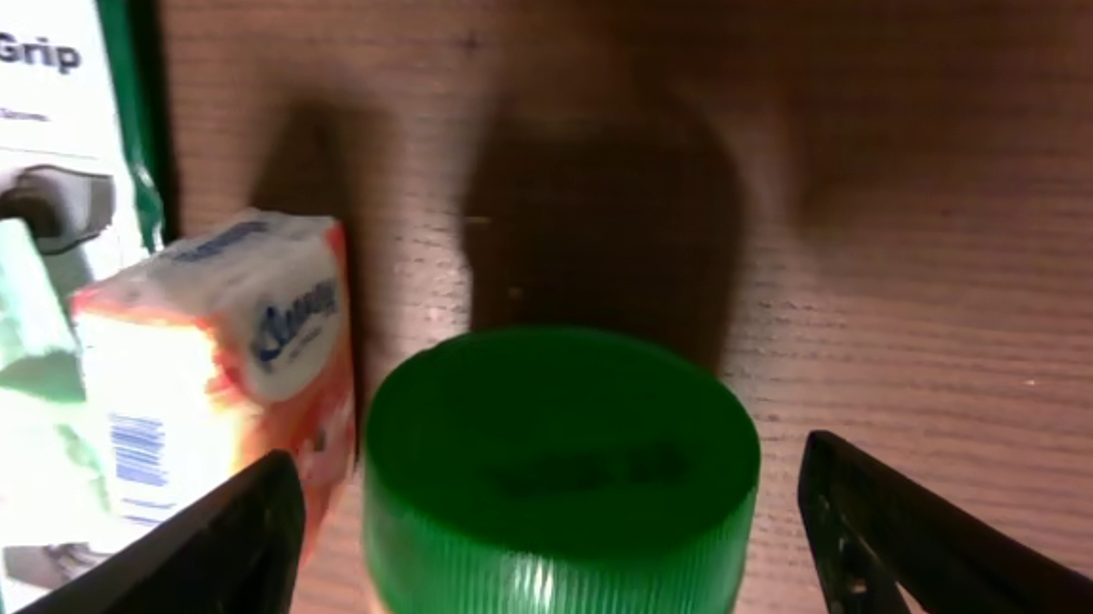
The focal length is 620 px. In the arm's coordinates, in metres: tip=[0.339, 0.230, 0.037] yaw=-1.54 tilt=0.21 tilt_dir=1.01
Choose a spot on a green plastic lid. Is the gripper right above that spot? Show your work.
Green plastic lid: pixel (565, 447)
Where the gripper would land: (534, 497)
Gap right in the image: about 0.004 m
Gap up in the image: about 0.008 m
Image right, in the arm's axes = (cos(yaw), sin(yaw)) = (cos(-1.54), sin(-1.54)) = (0.031, -1.000)
Image up, in the arm's axes = (-sin(yaw), cos(yaw)) = (1.000, 0.031)
Move = gap right * image right + gap up * image up = 0.004 * (0.031, -1.000) + 0.008 * (1.000, 0.031) = (0.008, -0.004) m
New position = tip + move = (0.339, 0.230) + (0.008, -0.004) = (0.347, 0.226) m
Length of the move = sqrt(0.008^2 + (-0.004)^2) = 0.009 m
Lined up (within 0.02 m)? 0.009 < 0.02, so yes
